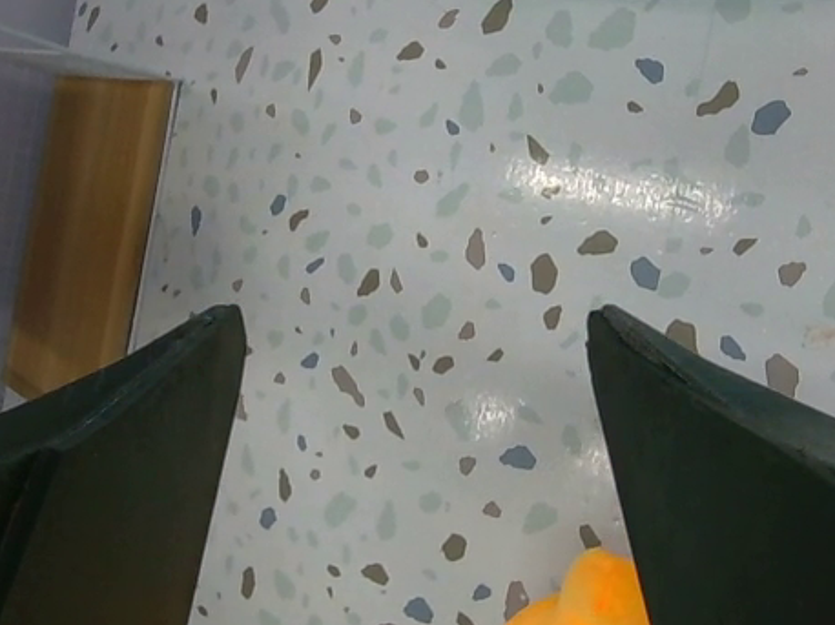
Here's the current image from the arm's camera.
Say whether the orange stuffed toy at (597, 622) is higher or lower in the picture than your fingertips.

lower

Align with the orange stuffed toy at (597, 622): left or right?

right

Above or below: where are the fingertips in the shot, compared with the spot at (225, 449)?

above

